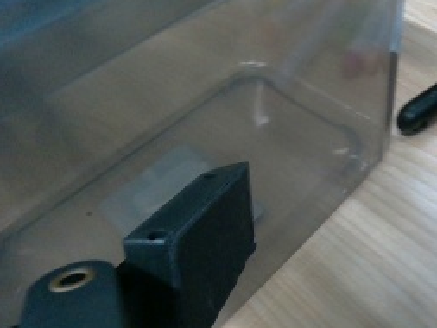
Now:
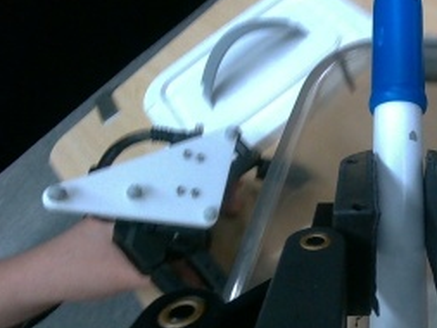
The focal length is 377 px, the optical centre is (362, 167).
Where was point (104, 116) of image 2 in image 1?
out of view
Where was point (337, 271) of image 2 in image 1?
on the gripper
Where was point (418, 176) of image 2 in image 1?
out of view
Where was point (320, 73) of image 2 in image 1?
out of view
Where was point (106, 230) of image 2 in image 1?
out of view
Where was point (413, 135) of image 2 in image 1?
out of view
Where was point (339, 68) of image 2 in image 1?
out of view
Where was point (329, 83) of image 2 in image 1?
out of view
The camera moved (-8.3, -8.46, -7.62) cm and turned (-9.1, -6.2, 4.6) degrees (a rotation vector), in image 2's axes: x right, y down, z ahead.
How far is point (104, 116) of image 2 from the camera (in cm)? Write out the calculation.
Match in image 1: out of view, so can't triangulate
Depth by eye ≈ 41.5 cm
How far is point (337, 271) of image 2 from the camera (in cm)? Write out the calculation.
Match in image 1: it moves with the camera, so can't triangulate
Depth by eye ≈ 6.5 cm
